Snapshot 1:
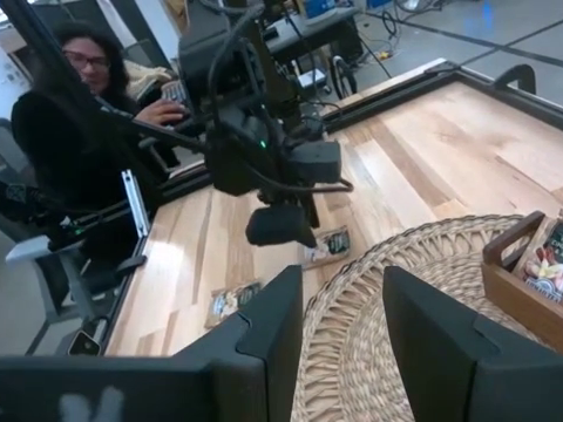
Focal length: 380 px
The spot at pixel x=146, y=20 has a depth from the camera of 424.4 centimeters.
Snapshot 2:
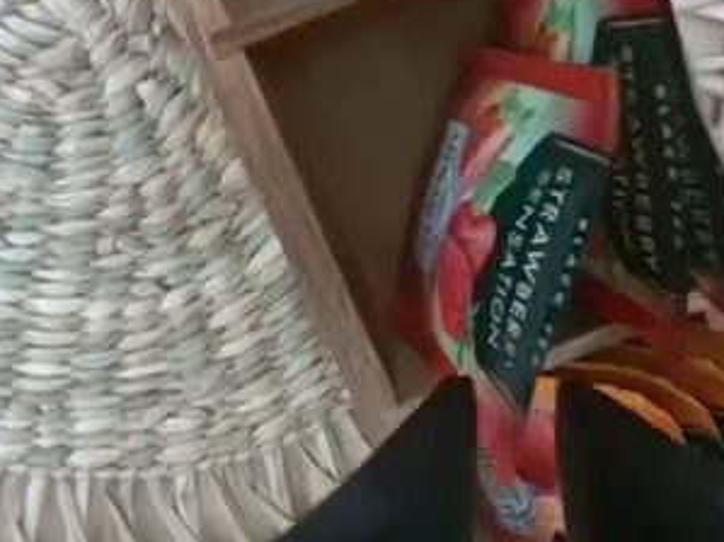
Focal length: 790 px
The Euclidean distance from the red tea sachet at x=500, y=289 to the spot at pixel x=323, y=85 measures 7.6 centimeters.
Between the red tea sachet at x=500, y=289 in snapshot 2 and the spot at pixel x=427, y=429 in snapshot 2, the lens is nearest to the spot at pixel x=427, y=429 in snapshot 2.
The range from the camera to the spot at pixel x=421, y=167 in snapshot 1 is 58.9 centimeters.
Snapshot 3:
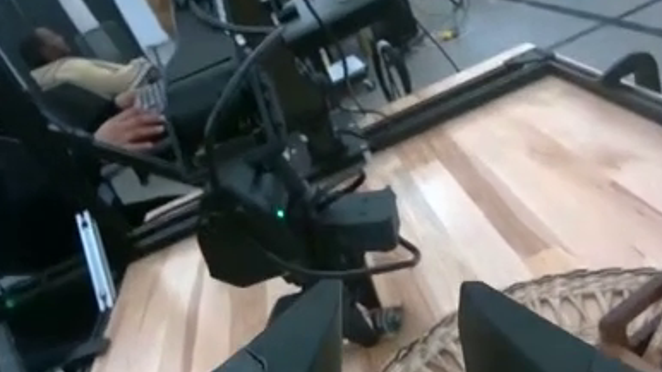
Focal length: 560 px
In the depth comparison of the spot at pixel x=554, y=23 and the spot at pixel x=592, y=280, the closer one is the spot at pixel x=592, y=280.
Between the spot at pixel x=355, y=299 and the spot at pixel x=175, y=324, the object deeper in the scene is the spot at pixel x=175, y=324.
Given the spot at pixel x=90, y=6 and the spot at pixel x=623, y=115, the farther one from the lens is the spot at pixel x=90, y=6.
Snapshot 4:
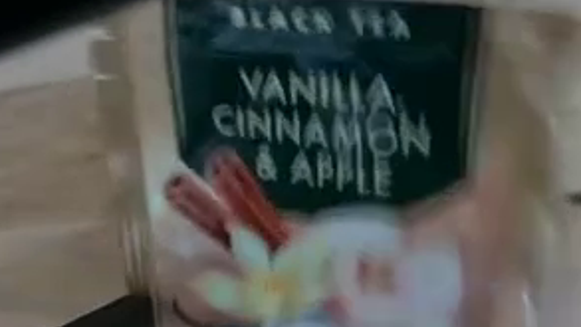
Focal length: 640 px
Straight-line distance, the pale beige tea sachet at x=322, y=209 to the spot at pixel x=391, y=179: 1.2 centimeters.
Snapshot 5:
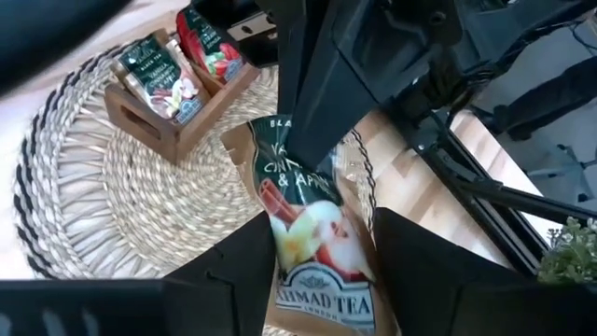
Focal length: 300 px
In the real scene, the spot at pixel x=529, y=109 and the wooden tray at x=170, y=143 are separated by 248.1 centimeters, point to point.
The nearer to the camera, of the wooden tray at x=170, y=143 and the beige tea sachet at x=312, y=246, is the beige tea sachet.
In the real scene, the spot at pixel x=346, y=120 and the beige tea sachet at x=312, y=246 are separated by 4.3 centimeters, point to point.
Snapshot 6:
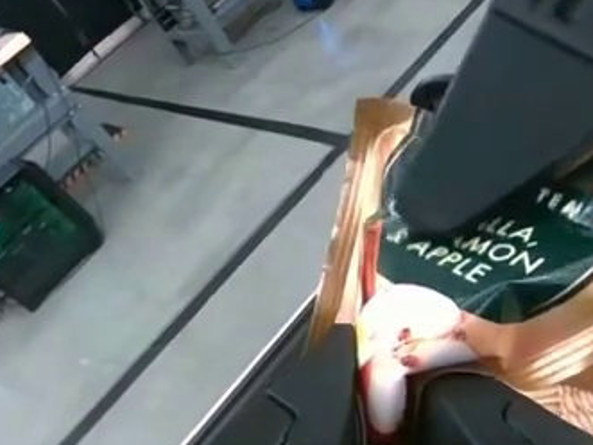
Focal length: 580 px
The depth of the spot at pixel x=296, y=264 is 199.4 centimeters.
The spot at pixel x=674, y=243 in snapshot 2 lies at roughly 11.7 centimeters from the camera.
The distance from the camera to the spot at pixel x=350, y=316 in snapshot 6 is 10.0 centimeters.
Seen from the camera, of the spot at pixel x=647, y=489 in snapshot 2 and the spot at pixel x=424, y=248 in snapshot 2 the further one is the spot at pixel x=424, y=248 in snapshot 2.
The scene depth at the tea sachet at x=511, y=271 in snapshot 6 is 8.7 centimeters.
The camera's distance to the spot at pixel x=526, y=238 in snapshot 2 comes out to 12.5 centimeters.
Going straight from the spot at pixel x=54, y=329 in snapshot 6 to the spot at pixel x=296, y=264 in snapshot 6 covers 120.5 centimeters.
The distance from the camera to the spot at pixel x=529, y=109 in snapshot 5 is 205.0 centimeters.
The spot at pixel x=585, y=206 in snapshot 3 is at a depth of 54.6 centimeters.
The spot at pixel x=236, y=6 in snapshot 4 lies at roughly 9.4 centimeters from the camera.
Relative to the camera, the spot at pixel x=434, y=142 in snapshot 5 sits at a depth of 45.2 centimeters.
